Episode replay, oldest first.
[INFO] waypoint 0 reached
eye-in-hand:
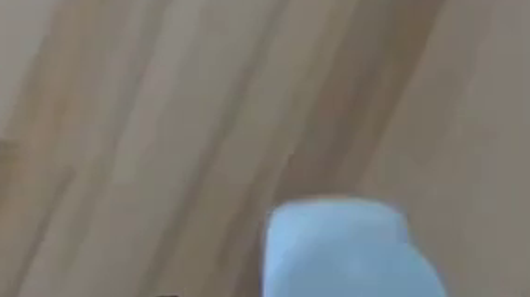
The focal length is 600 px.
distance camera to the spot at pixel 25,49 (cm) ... 21.1
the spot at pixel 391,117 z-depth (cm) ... 21.3
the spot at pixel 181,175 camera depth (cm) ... 20.9
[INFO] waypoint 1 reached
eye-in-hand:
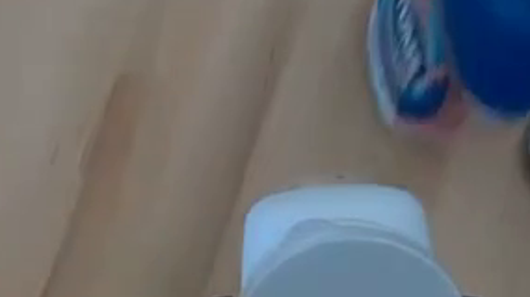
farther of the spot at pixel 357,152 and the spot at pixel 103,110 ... spot at pixel 103,110
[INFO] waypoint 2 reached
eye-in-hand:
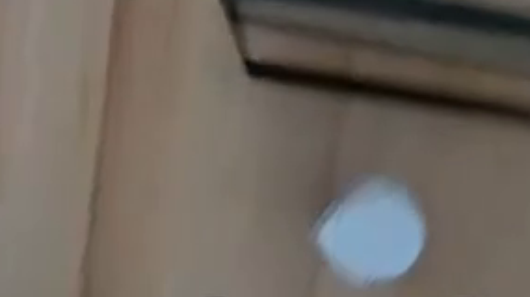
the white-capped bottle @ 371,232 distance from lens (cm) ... 26.9
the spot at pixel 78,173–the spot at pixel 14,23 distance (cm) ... 9.2
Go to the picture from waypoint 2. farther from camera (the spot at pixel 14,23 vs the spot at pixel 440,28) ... spot at pixel 14,23
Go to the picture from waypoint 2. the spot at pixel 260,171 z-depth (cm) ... 35.7
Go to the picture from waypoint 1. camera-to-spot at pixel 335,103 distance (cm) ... 25.1
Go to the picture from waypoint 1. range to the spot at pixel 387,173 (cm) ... 25.0
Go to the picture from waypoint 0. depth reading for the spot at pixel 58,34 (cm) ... 21.1
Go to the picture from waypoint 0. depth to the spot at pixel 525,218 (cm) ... 21.1
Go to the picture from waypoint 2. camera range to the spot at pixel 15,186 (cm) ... 35.8
